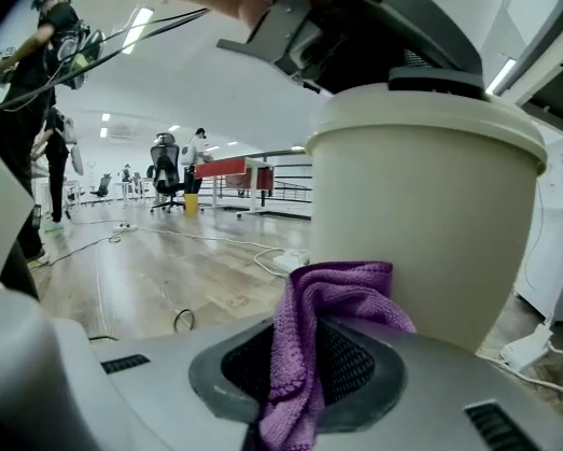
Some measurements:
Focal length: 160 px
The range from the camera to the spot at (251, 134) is 5172 mm.
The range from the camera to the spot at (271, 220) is 2013 mm.
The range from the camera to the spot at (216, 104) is 3771 mm.
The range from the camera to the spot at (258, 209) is 2489 mm.
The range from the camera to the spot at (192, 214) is 2188 mm.
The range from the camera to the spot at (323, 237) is 126 mm.
